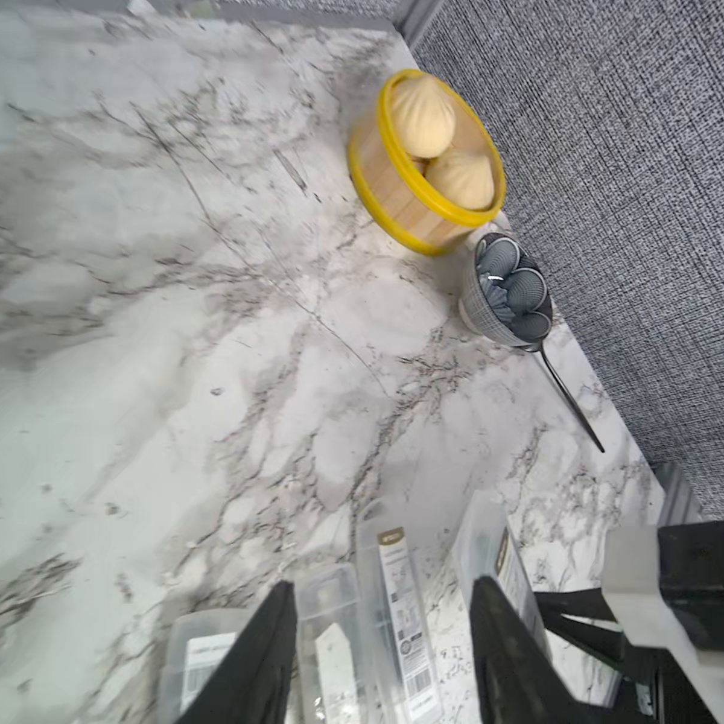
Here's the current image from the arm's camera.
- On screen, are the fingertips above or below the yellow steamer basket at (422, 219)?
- The fingertips appear below the yellow steamer basket at (422, 219) in the shot.
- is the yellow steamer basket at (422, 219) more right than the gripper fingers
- Yes
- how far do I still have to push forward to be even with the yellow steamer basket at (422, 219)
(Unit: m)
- The yellow steamer basket at (422, 219): 0.343 m.
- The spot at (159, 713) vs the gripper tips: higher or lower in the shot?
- The spot at (159, 713) is lower in the shot.
